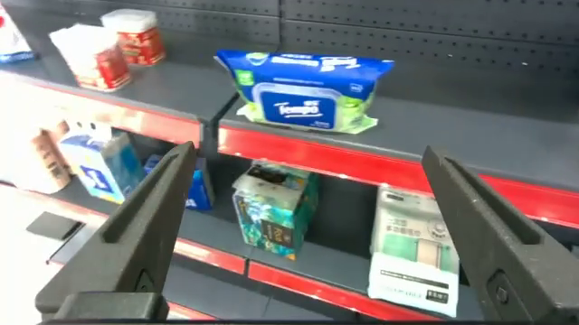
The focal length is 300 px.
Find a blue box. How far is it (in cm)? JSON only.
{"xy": [103, 167], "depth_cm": 64.3}
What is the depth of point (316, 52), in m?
0.575
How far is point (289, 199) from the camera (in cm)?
54.8
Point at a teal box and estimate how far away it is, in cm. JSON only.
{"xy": [274, 208], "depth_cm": 54.2}
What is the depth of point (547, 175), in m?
0.330
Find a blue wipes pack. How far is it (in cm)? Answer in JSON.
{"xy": [304, 88], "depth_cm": 33.4}
